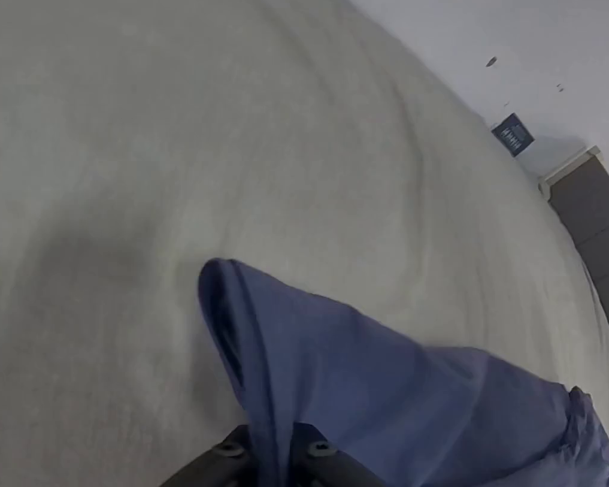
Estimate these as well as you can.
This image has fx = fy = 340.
**Question:** For the log: distance between the spot at pixel (184, 450) and the spot at pixel (258, 384)?
[A] 6 centimetres [B] 4 centimetres
**Answer:** [A] 6 centimetres

**Question:** What is the distance between the spot at pixel (19, 171) and the spot at pixel (216, 151), measured point to point?
[A] 12 centimetres [B] 6 centimetres
**Answer:** [A] 12 centimetres

**Question:** Tell me: the spot at pixel (184, 450) or the spot at pixel (536, 171), which is nearer the camera?
[A] the spot at pixel (184, 450) [B] the spot at pixel (536, 171)
**Answer:** [A] the spot at pixel (184, 450)

**Question:** what depth is the spot at pixel (19, 171) at
[A] 4 centimetres [B] 24 centimetres [C] 13 centimetres [D] 7 centimetres
**Answer:** [C] 13 centimetres

